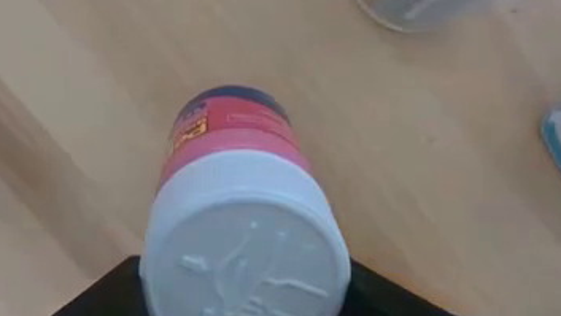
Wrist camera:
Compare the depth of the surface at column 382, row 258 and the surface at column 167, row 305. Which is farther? The surface at column 382, row 258.
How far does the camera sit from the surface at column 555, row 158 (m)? 0.205 meters.
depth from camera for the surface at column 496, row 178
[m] 0.207 meters.
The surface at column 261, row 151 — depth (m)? 0.100 meters.
